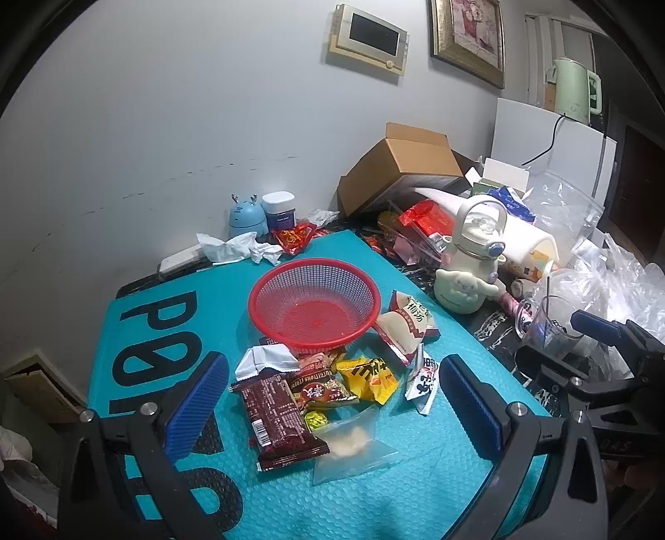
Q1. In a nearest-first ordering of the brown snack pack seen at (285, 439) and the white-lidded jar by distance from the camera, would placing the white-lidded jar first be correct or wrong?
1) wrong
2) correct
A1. 1)

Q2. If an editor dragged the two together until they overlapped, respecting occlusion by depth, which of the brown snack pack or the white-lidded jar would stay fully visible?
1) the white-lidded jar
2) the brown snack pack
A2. 2)

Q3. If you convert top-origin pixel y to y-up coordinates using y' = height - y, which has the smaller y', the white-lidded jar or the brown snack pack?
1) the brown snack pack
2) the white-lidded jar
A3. 1)

